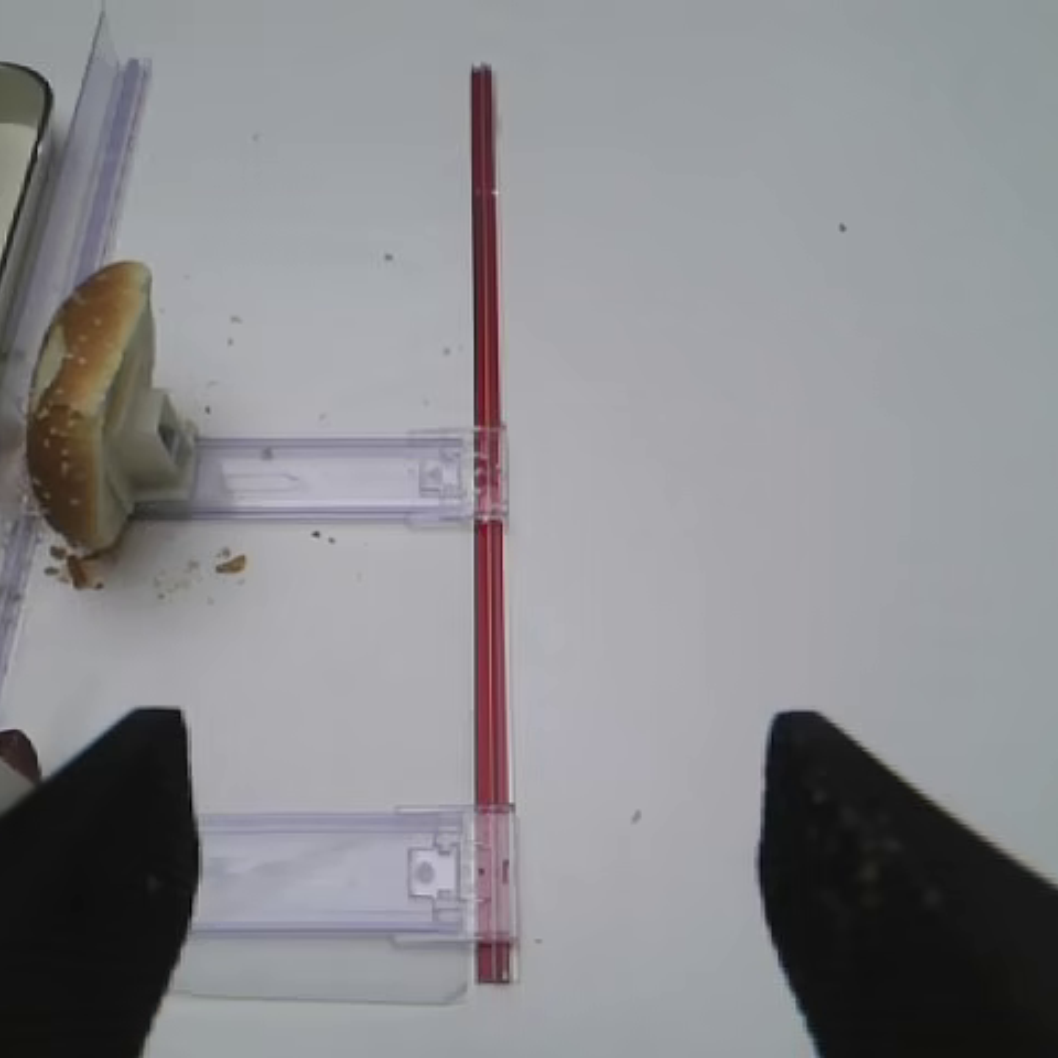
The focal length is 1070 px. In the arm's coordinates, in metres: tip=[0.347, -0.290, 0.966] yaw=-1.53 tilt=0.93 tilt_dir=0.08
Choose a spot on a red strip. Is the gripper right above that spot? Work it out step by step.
Red strip: pixel (490, 666)
Going straight down, the gripper lands at: (508, 1020)
Gap right in the image ≈ -0.006 m
Gap up in the image ≈ 0.105 m
Image right, in the arm's axes = (cos(yaw), sin(yaw)) = (cos(-1.53), sin(-1.53)) = (0.041, -0.999)
Image up, in the arm's axes = (-sin(yaw), cos(yaw)) = (0.999, 0.041)
Move = gap right · image right + gap up · image up = -0.006 · (0.041, -0.999) + 0.105 · (0.999, 0.041) = (0.105, 0.010) m
Goal = tip + move = (0.347, -0.290) + (0.105, 0.010) = (0.452, -0.280) m
Distance to move = √(0.105² + 0.010²) = 0.105 m
Lined up (within 0.02 m)? 0.105 ≥ 0.02, so no
